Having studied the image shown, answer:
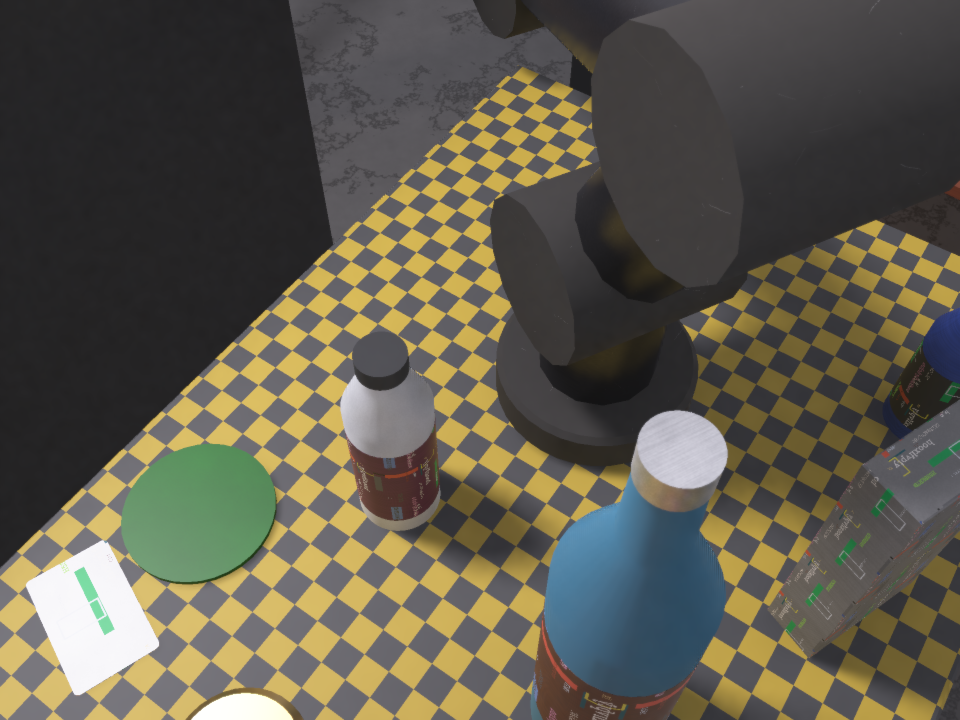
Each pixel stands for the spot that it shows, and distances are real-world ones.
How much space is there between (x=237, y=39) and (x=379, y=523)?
61.7 centimetres

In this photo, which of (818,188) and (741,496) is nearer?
(818,188)

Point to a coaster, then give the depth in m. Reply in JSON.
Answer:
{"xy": [199, 514], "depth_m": 0.639}

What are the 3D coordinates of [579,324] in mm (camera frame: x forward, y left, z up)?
(532, -54, 19)

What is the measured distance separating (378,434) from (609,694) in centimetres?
19.2

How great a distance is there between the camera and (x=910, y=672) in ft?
1.913

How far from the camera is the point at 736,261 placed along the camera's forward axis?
36.0 cm

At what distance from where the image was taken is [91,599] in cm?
60.9

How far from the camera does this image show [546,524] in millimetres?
639

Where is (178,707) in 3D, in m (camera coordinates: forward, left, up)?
(0.571, 0.177, -0.204)

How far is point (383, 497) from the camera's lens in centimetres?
59.9

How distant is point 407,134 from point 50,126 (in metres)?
1.247

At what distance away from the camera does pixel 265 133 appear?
113.4 centimetres

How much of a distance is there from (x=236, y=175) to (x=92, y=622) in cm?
64.7

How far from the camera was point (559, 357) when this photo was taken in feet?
1.876

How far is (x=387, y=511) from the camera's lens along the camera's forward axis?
2.015 ft
